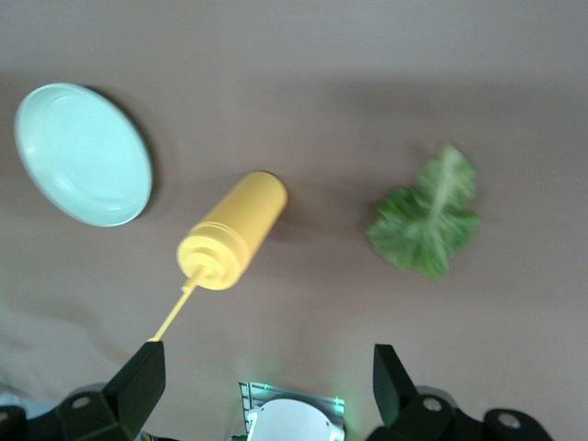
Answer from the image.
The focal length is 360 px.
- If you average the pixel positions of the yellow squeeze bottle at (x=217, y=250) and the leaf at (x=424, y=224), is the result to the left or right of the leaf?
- left
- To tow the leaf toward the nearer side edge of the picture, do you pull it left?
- no
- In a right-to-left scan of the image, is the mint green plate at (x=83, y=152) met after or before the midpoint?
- after
